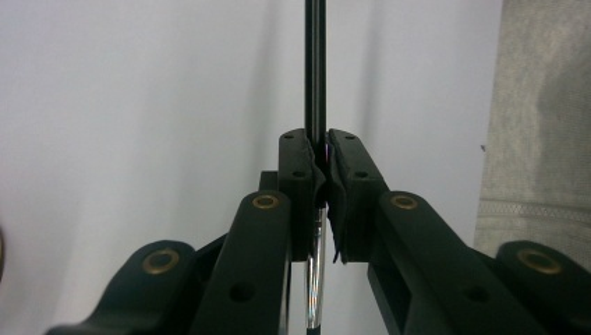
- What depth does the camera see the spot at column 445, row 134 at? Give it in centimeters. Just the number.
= 17.6
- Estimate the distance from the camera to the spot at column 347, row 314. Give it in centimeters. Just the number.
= 16.4
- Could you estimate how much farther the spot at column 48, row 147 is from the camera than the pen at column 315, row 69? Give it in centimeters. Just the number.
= 7.8
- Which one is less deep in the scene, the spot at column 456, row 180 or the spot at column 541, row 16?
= spot at column 456, row 180
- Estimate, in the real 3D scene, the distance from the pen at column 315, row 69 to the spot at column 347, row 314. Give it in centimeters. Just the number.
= 13.2
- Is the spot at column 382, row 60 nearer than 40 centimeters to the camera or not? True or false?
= True
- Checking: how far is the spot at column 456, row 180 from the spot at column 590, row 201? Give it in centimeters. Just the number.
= 8.4
